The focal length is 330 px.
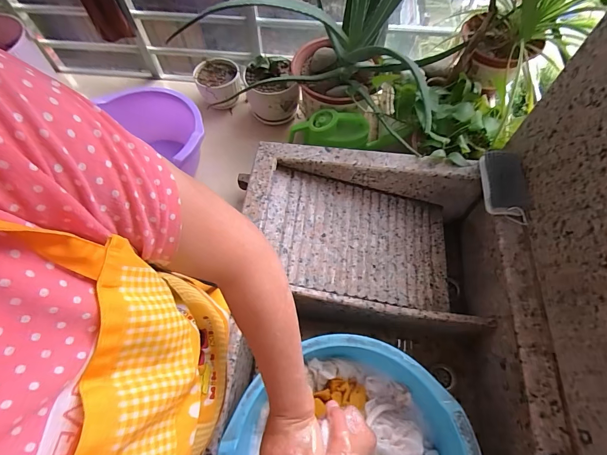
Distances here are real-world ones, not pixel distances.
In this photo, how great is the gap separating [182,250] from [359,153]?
522mm

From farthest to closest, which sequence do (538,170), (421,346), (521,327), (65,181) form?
1. (421,346)
2. (538,170)
3. (521,327)
4. (65,181)

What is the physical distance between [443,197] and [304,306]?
0.40 metres

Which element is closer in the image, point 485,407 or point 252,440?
point 252,440

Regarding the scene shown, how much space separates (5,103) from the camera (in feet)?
0.54

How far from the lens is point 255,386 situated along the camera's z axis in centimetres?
54.6

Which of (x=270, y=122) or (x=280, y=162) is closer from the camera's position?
(x=280, y=162)

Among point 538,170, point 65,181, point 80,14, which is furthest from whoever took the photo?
point 80,14

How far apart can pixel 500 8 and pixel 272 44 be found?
0.62 metres

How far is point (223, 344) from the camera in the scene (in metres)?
0.44

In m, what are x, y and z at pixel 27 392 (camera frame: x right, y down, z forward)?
(-0.145, 0.086, 0.175)

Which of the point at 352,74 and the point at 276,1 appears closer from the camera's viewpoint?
the point at 276,1

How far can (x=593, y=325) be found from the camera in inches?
17.95

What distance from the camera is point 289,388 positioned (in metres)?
0.39

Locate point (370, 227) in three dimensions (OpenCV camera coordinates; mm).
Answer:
(146, 1, 728)

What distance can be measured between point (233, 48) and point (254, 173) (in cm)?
61.2

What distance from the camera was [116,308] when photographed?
0.21m

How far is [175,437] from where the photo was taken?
9.67 inches

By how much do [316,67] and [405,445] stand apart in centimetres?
89.5

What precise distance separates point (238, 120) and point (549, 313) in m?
0.96

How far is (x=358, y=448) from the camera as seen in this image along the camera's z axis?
40.4 centimetres

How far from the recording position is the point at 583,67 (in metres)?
0.52

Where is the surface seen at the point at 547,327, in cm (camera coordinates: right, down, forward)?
(39.9, 16.4, 54.4)
